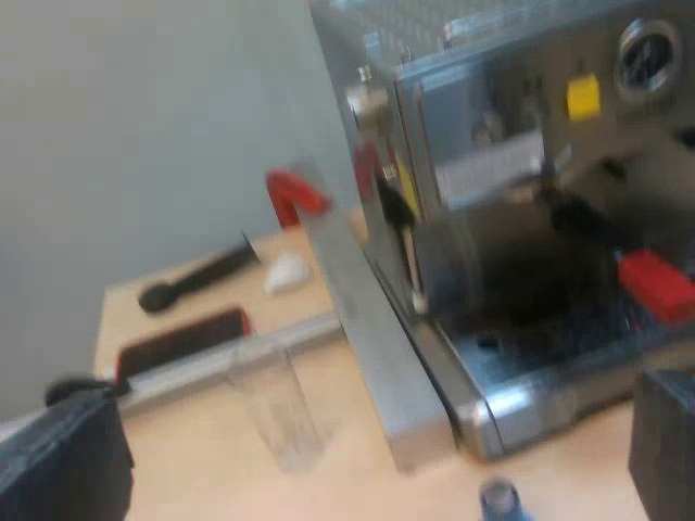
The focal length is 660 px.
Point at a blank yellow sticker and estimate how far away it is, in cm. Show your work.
Position in the image: (582, 97)
Edge pixels: (582, 76), (584, 120)
Apparent size = √((584 − 582)² + (120 − 76)²) = 44 px
Actual size ≈ 2.6 cm
Distance from the camera = focal length × actual size ÷ apparent size = 660 × 2.6 ÷ 44 = 39.0 cm
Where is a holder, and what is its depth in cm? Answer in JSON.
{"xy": [641, 275], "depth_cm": 37.5}
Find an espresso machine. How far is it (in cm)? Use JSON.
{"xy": [509, 164], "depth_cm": 40.6}
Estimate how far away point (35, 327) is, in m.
1.007
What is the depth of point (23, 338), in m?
1.013
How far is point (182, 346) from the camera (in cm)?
71.7
